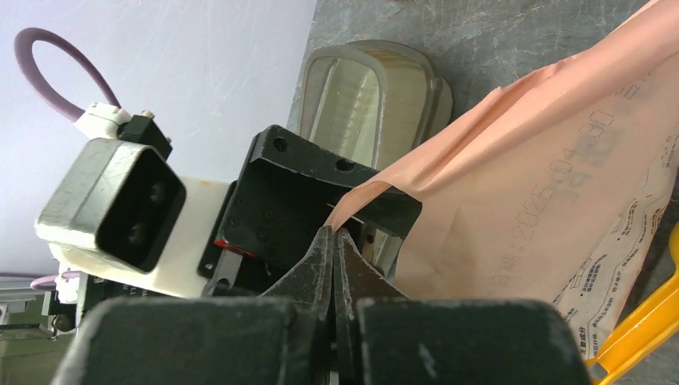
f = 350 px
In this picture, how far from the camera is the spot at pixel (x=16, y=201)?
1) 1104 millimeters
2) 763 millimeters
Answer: 2
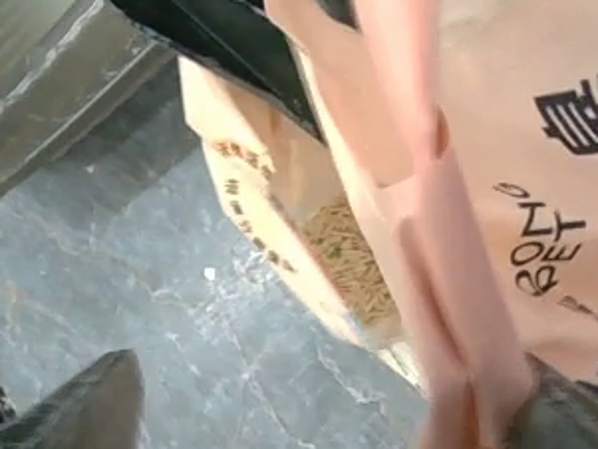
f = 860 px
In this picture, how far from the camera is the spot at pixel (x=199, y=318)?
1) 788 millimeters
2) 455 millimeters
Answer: 2
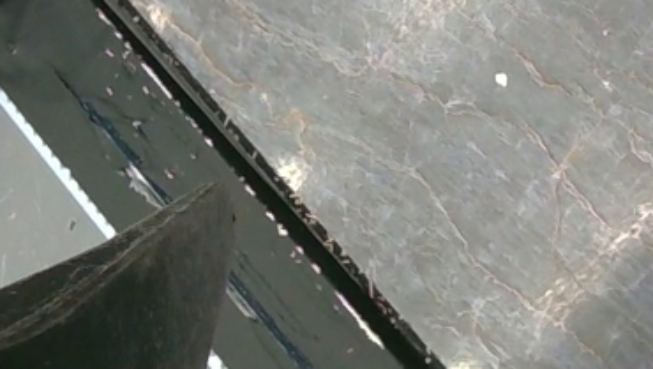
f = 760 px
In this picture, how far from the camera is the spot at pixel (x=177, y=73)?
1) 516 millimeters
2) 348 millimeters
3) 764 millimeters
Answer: 1
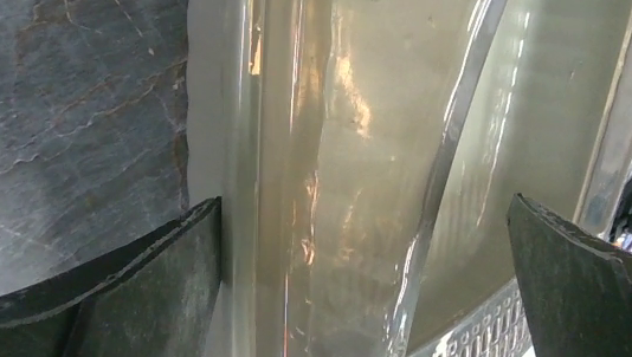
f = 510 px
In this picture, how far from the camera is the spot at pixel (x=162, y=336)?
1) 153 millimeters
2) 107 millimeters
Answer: 2
